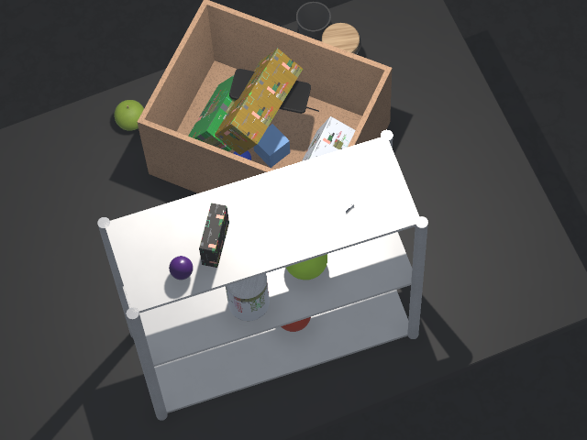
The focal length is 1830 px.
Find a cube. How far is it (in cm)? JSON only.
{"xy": [272, 146], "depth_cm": 363.2}
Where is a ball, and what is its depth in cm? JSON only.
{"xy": [181, 268], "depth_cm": 299.1}
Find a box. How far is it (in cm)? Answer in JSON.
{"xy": [259, 102], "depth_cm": 348.8}
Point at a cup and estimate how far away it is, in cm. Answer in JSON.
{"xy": [313, 19], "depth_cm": 376.1}
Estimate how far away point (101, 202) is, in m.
3.652
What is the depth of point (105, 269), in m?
3.587
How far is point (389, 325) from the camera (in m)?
3.510
